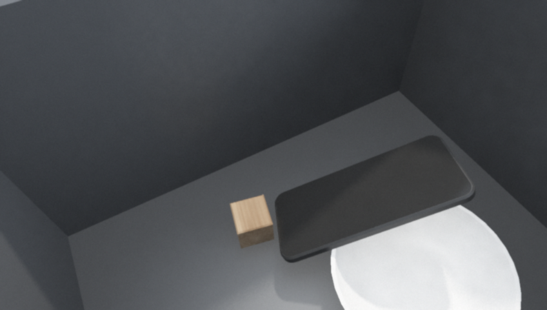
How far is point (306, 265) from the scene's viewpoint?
34.2 centimetres

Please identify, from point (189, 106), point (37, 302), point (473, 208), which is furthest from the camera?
point (473, 208)

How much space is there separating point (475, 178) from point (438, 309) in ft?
0.471

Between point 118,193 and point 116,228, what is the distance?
37mm

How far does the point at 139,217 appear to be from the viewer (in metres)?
0.377

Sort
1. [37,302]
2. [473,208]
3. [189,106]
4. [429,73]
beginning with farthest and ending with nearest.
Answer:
1. [429,73]
2. [473,208]
3. [189,106]
4. [37,302]

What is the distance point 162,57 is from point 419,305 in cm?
27.5

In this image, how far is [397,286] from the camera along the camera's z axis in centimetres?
32.3

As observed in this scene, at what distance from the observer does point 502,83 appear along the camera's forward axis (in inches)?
13.16

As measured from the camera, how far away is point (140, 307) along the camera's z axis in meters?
0.325

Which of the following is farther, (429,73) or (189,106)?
(429,73)

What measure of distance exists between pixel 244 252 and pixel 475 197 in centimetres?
22.5

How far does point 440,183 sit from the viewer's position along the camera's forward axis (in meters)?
0.303

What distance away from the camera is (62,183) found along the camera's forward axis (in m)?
0.319

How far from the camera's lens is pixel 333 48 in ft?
1.184

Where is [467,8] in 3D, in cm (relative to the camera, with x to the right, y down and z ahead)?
(16.5, -12.5, 33.5)

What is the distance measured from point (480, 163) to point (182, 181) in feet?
0.981

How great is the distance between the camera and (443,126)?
42.2cm

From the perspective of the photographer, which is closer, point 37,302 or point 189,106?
point 37,302

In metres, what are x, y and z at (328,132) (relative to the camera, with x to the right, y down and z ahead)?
(0.061, -0.024, 0.432)

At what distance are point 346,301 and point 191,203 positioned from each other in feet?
0.571

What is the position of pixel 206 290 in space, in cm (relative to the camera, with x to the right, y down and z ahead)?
(-5.6, 11.4, 33.2)
